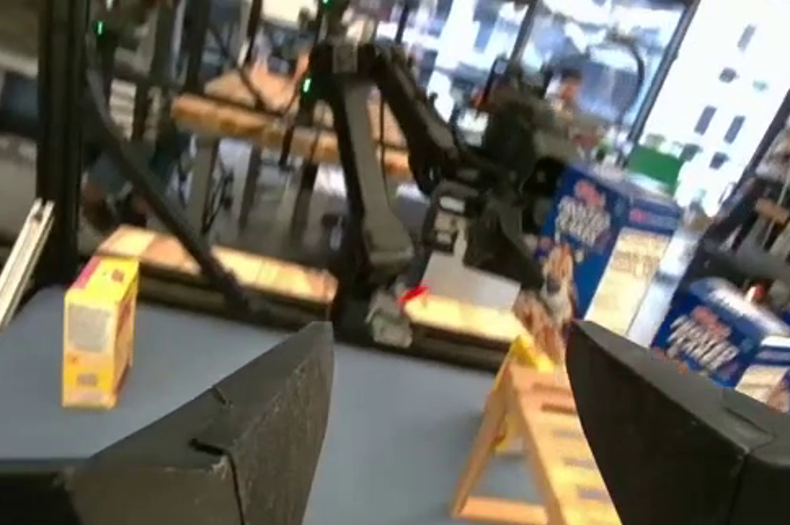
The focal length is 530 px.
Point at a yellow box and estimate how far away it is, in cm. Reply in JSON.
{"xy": [102, 294], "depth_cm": 44.9}
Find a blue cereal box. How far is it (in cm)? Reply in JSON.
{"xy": [722, 336], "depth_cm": 35.0}
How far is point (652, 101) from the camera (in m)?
4.443
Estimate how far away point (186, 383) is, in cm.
55.6
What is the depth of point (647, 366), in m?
0.083
